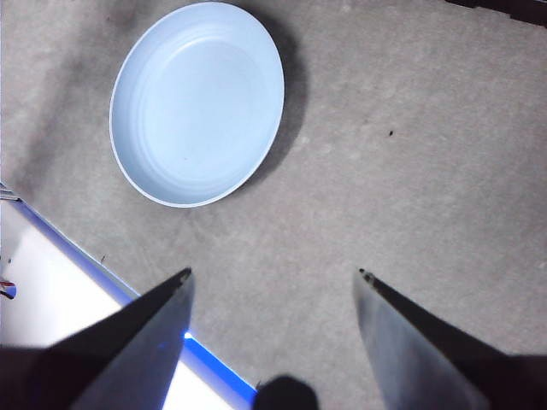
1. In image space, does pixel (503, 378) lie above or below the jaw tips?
In the shot, pixel (503, 378) is below the jaw tips.
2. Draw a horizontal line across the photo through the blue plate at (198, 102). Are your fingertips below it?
Yes.
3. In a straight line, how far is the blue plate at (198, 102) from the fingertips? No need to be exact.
Distance is 30 cm.
